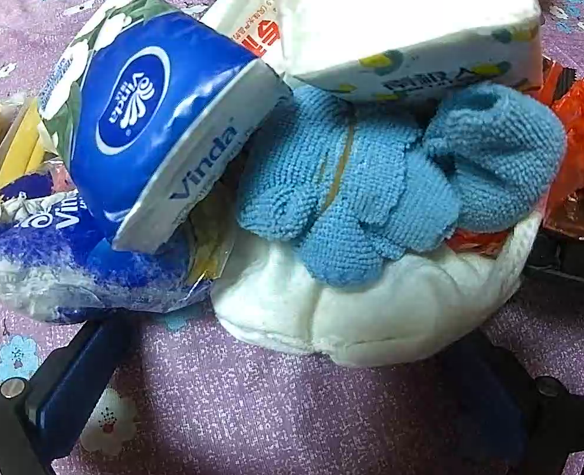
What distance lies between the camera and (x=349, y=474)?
0.091 metres

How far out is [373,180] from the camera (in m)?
0.080

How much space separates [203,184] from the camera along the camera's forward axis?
79 mm

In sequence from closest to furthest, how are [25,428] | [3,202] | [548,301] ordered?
[25,428]
[3,202]
[548,301]

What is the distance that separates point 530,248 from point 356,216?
45mm

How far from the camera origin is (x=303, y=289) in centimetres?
9.6

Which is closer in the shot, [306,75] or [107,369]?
[306,75]

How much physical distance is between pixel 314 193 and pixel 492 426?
2.90 inches

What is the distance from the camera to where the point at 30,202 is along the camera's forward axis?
0.087 metres

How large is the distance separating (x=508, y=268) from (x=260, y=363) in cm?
7.6

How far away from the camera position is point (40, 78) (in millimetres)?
175

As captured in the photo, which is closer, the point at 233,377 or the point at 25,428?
the point at 25,428

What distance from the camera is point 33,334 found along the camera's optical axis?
0.106m

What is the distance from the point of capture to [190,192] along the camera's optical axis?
7.8 centimetres

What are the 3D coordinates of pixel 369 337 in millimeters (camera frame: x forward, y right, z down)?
(92, 20, 27)

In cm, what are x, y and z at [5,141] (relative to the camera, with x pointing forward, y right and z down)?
(12.6, -13.4, -4.1)

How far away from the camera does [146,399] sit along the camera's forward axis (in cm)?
10.0

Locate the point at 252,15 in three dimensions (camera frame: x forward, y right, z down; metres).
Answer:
(0.097, -0.012, -0.069)

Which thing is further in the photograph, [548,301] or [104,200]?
[548,301]

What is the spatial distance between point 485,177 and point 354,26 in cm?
4.1

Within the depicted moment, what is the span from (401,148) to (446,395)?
8.0 cm

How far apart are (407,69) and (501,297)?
0.196ft

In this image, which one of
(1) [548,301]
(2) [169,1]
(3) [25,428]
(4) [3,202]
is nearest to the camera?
(3) [25,428]
